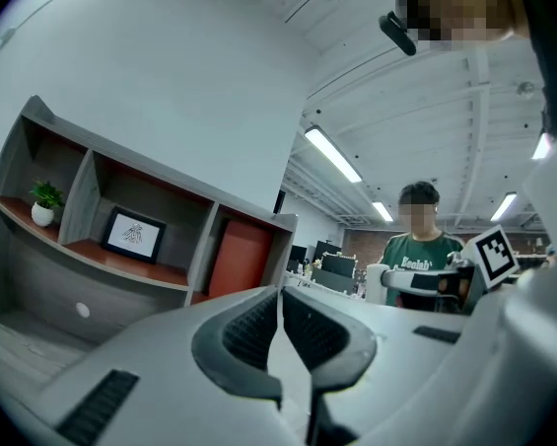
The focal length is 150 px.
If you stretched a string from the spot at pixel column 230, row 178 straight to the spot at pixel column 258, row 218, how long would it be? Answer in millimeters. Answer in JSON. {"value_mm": 197}
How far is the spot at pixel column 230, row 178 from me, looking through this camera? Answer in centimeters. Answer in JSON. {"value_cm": 48.6}
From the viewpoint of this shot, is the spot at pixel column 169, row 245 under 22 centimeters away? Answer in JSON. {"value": false}
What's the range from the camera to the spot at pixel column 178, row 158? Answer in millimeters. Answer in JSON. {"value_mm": 379}
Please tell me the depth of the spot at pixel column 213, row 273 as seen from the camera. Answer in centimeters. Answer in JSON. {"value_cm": 42.8}
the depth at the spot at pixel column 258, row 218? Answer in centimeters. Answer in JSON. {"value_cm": 40.8}
